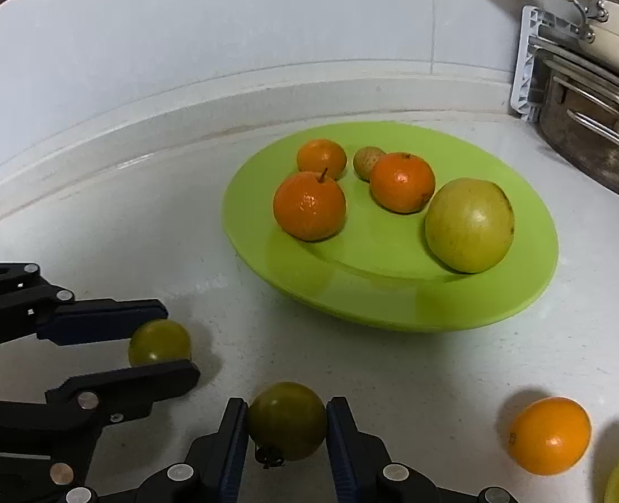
- What is the direct line distance between the large yellow-green apple at pixel (x=470, y=225) and the green plate at pixel (x=394, y=299)?
- ~53 mm
- So how far away from us is the large yellow-green apple at pixel (x=470, y=225) in this picture?
- ~154 mm
- What depth does the camera see the green plate at pixel (x=394, y=299) at?
- ~155 mm
- How much farther from the camera is the small brownish fruit at pixel (x=369, y=162) than the surface at (x=338, y=355)?
- ~80 mm
- Find the distance between the surface at (x=338, y=190) and the camera.
- ~188 mm
- Tell me the distance from the viewpoint to the surface at (x=370, y=371).
- ~144 mm
- Find the distance between the surface at (x=31, y=192) and the camera.
- ~305 mm
- Range to the surface at (x=170, y=59)?
- ~291 mm
